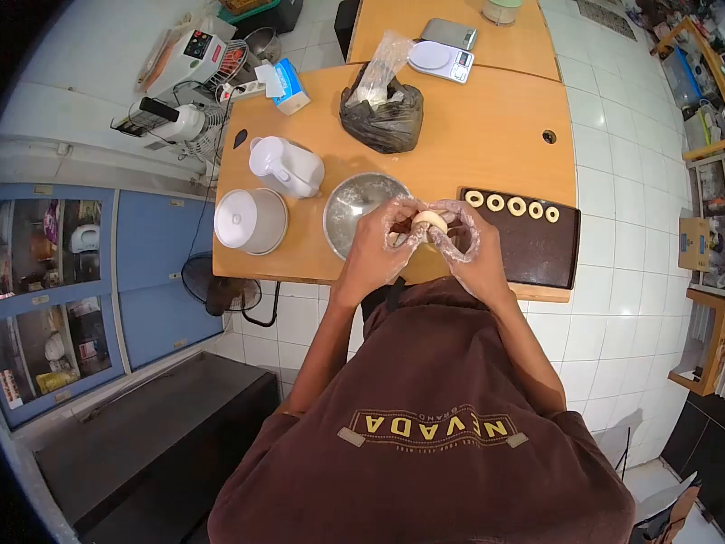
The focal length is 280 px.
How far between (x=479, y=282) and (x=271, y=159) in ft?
1.78

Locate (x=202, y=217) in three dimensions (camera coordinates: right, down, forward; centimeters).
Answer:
(-83.6, -28.1, 125.3)

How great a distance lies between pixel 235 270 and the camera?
0.91 metres

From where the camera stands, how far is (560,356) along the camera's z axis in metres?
1.27

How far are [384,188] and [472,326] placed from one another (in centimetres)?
46.8

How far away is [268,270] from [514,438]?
84.4 cm

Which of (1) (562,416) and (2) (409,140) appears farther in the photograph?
(2) (409,140)

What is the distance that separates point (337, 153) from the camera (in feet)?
2.56

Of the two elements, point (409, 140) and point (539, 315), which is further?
point (539, 315)

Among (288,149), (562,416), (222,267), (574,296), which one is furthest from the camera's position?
(574,296)

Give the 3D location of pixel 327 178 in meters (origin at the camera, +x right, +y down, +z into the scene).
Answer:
(-0.109, -0.278, 0.801)

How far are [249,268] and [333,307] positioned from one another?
637 mm

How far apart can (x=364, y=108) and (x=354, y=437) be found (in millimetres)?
693

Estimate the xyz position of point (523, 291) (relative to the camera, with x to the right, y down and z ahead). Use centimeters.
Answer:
(44.6, 5.3, 68.2)

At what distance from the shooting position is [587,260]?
1194 millimetres

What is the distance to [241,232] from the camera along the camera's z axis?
740 mm

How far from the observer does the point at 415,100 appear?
0.61 metres

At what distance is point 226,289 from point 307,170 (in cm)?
102.9

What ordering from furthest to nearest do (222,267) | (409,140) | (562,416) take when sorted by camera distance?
(222,267)
(409,140)
(562,416)

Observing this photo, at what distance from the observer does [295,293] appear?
159.8 centimetres

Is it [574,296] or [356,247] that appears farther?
[574,296]

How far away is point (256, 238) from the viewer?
33.65 inches

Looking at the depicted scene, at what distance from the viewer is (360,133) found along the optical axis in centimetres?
71.6
